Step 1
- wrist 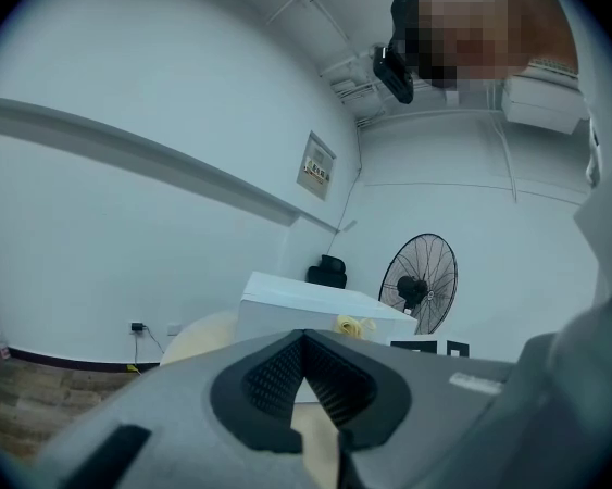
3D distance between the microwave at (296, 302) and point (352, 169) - 2.05 m
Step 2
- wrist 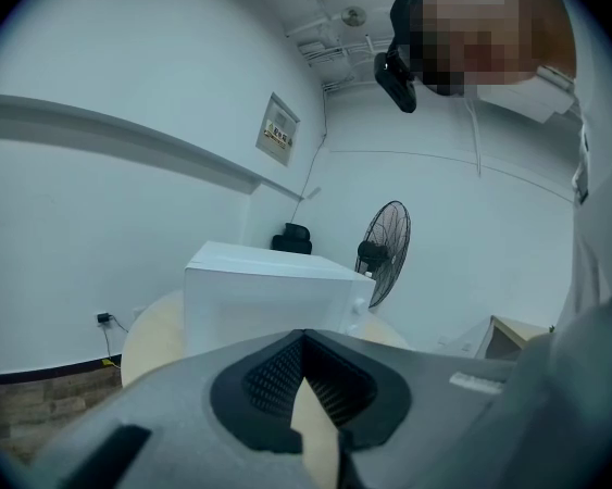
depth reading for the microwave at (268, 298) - 0.30 m
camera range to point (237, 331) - 0.28 m
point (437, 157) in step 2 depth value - 1.28 m
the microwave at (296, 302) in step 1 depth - 0.32 m
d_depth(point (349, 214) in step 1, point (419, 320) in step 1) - 0.98 m
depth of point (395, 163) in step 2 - 1.50 m
